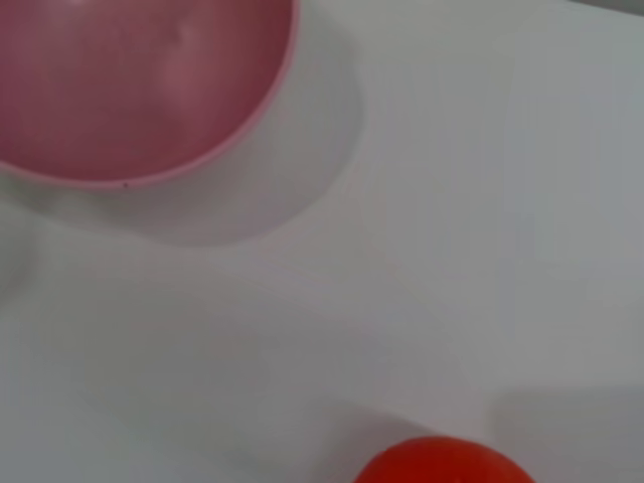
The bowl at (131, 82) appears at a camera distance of 34.6 cm.
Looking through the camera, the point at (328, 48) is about 39.1 cm away.
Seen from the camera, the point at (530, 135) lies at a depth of 37.2 cm.
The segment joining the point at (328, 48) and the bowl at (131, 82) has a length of 12.4 cm.
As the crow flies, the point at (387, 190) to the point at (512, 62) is 12.3 cm.
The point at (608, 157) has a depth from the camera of 36.6 cm.
